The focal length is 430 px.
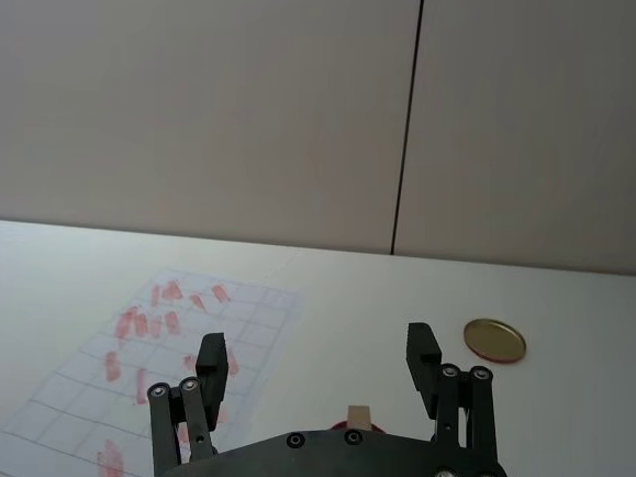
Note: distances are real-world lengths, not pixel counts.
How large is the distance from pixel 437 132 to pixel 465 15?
0.428 feet

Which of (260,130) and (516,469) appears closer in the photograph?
(516,469)

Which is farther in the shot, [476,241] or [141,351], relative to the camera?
[476,241]

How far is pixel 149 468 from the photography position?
0.36m

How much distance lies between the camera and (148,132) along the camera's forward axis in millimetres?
577

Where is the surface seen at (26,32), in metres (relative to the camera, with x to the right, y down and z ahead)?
(-0.367, -0.260, 0.523)

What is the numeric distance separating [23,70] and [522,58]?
2.035 feet

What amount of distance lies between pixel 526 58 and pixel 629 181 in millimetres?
208

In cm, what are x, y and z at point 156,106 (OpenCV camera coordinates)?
(-21.2, -17.4, 55.7)

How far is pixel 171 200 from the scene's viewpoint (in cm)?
63.0

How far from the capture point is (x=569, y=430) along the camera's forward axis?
0.41 metres

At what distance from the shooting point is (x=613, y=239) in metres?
0.58

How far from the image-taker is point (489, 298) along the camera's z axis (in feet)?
1.83

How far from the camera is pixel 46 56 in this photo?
1.764ft

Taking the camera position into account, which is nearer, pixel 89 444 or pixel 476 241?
pixel 89 444

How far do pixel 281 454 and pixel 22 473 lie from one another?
1.187 ft

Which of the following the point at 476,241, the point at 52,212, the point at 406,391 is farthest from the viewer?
the point at 52,212

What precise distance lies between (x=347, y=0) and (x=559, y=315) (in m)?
0.45

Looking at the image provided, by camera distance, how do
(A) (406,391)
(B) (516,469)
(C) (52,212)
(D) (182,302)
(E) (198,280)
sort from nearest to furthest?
(B) (516,469) < (A) (406,391) < (D) (182,302) < (E) (198,280) < (C) (52,212)

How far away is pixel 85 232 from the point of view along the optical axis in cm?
65.7

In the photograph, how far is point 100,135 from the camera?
58.8 cm

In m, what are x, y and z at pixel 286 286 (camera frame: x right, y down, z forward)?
(-0.042, 0.062, 0.565)

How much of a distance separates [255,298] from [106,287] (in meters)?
0.20
